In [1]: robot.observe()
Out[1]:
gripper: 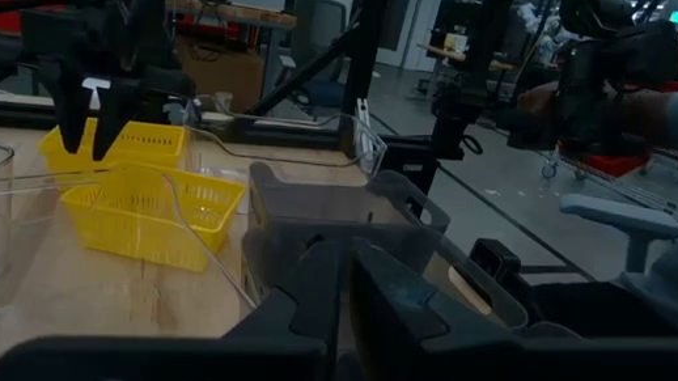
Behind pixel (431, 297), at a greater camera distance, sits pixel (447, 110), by seven hundred seventy-six millimetres.
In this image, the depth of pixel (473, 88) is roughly seven hundred eighty millimetres.
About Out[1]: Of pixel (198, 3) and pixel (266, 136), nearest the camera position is pixel (266, 136).
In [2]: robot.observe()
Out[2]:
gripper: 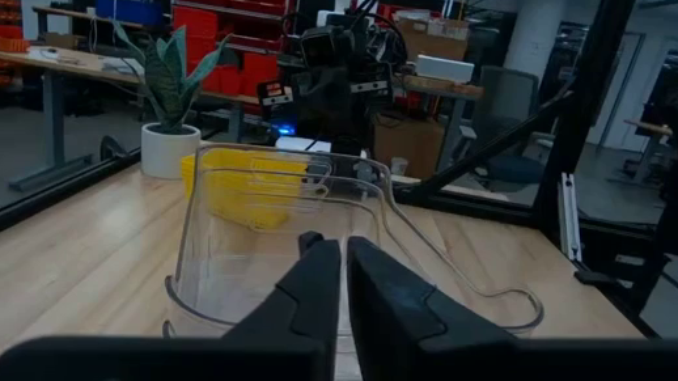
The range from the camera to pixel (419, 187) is seven hundred seventy-six millimetres.
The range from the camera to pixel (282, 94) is five hundred forty-nine millimetres.
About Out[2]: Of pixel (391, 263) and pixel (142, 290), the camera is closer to pixel (391, 263).
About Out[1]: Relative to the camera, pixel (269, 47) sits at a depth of two thousand three hundred forty-one millimetres.
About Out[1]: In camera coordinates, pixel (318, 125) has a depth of eight hundred forty-seven millimetres.
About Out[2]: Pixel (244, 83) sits one thousand nine hundred eighty-one millimetres from the camera.
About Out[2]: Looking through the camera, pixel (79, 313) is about three hundred forty-four millimetres away.
